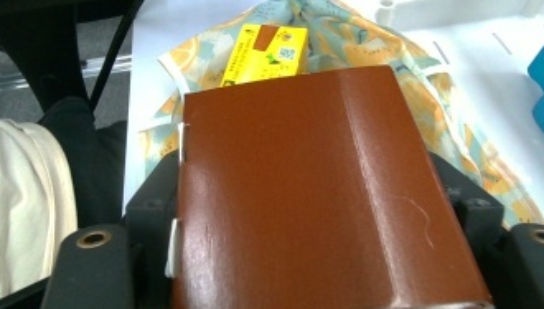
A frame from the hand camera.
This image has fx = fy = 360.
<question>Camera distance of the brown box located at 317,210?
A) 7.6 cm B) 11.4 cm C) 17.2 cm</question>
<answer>A)</answer>
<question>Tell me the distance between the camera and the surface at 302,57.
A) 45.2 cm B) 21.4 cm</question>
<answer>B)</answer>
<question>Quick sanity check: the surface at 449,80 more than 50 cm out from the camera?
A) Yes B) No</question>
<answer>B)</answer>
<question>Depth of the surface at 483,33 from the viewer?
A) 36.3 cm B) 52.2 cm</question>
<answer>A)</answer>
